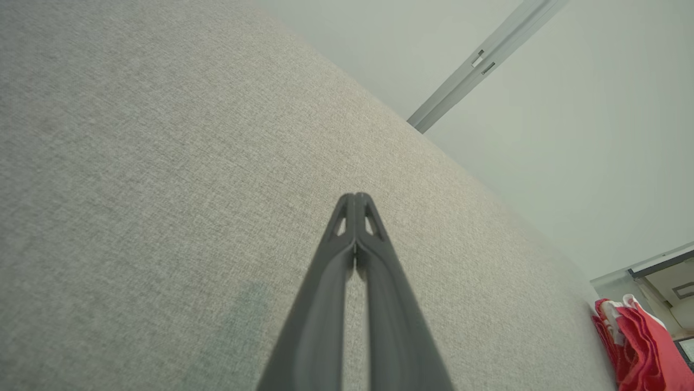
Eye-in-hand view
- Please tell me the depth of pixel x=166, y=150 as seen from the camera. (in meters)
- 0.148 m
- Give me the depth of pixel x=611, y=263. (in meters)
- 0.895 m
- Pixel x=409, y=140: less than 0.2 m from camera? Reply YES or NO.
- NO
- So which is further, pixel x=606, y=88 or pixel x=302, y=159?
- Pixel x=606, y=88
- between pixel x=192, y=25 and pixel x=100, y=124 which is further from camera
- Pixel x=192, y=25
